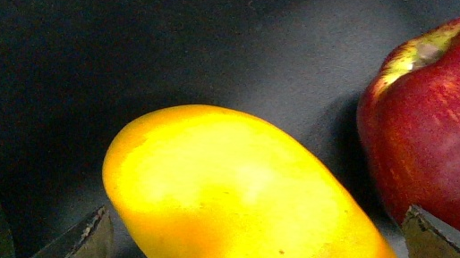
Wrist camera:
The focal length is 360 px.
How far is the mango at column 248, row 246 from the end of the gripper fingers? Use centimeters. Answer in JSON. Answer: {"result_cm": 1.1}
